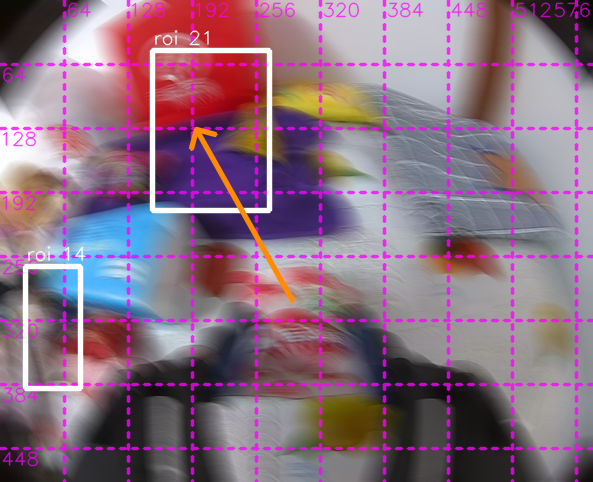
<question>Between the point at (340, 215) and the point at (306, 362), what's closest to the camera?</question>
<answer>point at (306, 362)</answer>
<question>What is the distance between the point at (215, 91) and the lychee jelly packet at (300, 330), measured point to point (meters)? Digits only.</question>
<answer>0.340</answer>
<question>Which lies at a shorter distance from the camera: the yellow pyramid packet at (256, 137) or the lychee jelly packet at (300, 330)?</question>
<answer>lychee jelly packet</answer>
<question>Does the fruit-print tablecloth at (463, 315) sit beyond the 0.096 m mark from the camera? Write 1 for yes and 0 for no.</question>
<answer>1</answer>
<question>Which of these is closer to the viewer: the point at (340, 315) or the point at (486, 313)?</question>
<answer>point at (340, 315)</answer>
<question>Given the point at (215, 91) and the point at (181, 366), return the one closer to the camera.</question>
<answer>point at (181, 366)</answer>
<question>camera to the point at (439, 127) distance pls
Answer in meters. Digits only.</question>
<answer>0.298</answer>
